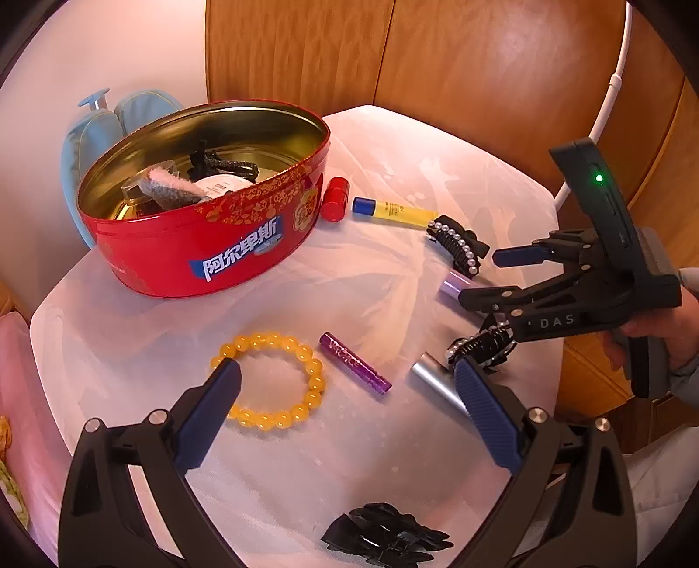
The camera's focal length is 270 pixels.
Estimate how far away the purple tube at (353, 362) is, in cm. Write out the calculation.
True size ≈ 5.9 cm
Opposite edges: (321, 335), (387, 390)
Apparent size = √((387 − 321)² + (390 − 335)²) = 86 px
Distance from the camera = focal length × true size ÷ apparent size = 270 × 5.9 ÷ 86 = 18.5 cm
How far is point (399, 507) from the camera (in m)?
0.126
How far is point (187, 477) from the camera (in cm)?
11.7
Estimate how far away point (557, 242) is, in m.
0.173
